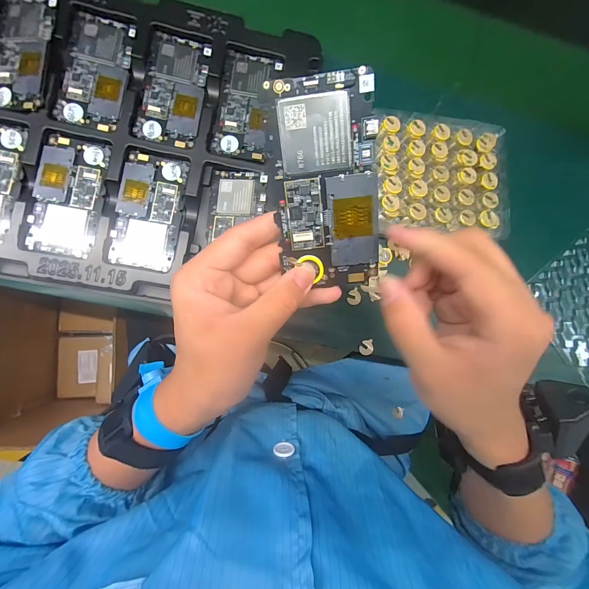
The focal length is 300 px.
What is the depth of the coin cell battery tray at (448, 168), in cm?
35.3
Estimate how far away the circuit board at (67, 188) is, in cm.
32.0
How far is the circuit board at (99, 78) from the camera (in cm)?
33.1
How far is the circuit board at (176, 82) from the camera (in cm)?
34.0
